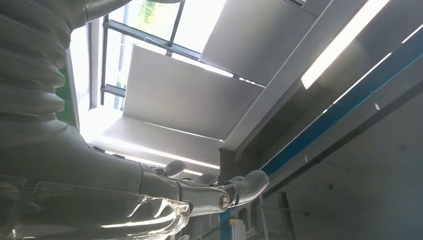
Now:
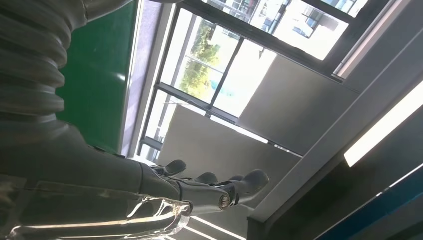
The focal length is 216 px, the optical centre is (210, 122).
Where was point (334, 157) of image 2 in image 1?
[294, 83]
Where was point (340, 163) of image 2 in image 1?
[299, 88]
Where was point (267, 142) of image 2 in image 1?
[232, 76]
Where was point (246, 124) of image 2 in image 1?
[210, 59]
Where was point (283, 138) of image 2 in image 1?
[246, 70]
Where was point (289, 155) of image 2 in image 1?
[254, 87]
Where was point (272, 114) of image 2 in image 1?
[234, 46]
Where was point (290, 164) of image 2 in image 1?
[254, 95]
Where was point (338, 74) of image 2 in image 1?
out of view
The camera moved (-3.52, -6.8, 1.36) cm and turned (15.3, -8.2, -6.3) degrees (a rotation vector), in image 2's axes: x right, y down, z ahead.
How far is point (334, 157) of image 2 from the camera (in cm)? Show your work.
In image 1: (294, 83)
Lens distortion: small
Without the rotation = (294, 83) rotated by (-15.3, 8.2, 6.3) degrees = (332, 152)
Parallax in y = 152 - 157 = -5 px, too small to triangulate
Depth by eye ≈ 316.7 cm
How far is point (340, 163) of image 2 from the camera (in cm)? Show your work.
In image 1: (299, 88)
Lens distortion: small
Without the rotation = (299, 88) rotated by (-15.3, 8.2, 6.3) degrees = (338, 158)
Parallax in y = 158 - 163 = -5 px, too small to triangulate
Depth by eye ≈ 305.5 cm
